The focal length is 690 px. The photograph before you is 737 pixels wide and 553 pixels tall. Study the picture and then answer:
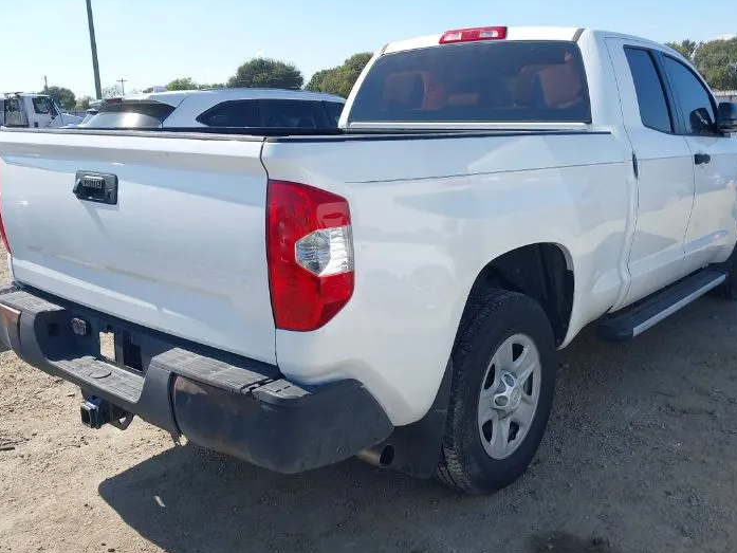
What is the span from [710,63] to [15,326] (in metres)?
88.6

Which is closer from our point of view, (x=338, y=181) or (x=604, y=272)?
(x=338, y=181)

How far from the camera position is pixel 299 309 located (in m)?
2.11

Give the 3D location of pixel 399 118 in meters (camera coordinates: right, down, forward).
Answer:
(0.20, -1.03, 4.48)

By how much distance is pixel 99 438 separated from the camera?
371 centimetres

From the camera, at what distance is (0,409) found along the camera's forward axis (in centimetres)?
404

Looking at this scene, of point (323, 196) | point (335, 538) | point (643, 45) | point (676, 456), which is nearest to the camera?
point (323, 196)

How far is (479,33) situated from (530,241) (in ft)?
6.17

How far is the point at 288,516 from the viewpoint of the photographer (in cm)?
299

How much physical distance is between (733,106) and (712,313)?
6.04 feet

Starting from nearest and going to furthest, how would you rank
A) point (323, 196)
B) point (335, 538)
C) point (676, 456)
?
point (323, 196)
point (335, 538)
point (676, 456)

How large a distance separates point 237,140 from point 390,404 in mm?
1023

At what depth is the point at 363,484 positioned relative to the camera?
323 centimetres

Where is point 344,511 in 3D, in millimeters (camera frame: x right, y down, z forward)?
(-105, 1020, 3023)

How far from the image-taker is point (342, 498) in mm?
3123

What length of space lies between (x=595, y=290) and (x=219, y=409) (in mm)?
2075

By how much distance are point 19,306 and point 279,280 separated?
1553 millimetres

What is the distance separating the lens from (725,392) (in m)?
4.12

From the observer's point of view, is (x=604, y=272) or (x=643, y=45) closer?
(x=604, y=272)

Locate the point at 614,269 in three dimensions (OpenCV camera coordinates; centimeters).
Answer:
(128, -4, 358)

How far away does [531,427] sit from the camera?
126 inches

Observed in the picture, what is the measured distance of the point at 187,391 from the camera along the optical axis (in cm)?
225
